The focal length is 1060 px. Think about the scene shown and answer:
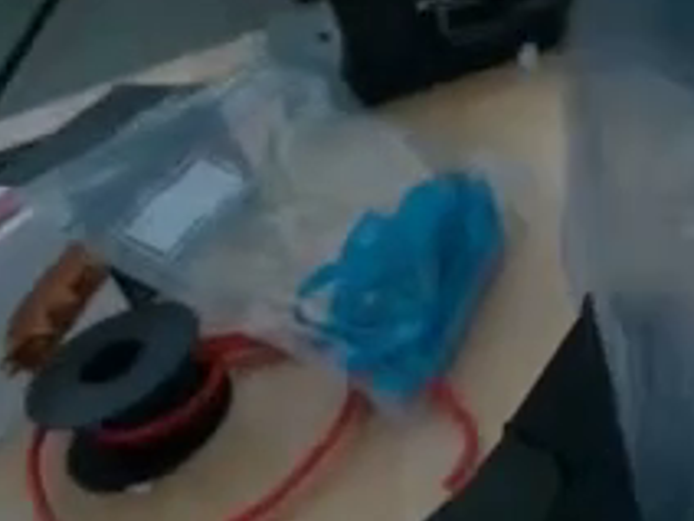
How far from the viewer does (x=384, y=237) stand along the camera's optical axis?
0.408 meters

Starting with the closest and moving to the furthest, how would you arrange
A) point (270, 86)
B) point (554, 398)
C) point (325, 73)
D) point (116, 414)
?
point (554, 398), point (116, 414), point (270, 86), point (325, 73)

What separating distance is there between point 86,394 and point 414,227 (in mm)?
133

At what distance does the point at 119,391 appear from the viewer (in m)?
0.409

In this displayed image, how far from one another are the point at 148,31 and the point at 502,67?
2790 mm

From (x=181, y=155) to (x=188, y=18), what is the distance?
2905mm

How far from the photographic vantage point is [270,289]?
1.320 feet

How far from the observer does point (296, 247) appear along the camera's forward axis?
0.417 m

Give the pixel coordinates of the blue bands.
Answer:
[401,280]

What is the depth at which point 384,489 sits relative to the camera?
0.365m

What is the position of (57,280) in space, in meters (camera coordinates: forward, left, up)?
(0.485, 0.119, -0.007)

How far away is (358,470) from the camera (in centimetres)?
37.8

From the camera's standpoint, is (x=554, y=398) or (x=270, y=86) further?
(x=270, y=86)

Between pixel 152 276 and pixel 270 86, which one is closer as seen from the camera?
pixel 152 276

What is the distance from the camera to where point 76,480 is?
1.415ft

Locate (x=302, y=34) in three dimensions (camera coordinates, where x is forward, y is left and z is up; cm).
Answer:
(67.1, 2.6, 14.1)

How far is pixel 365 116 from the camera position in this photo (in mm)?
585

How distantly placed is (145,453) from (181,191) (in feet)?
0.321
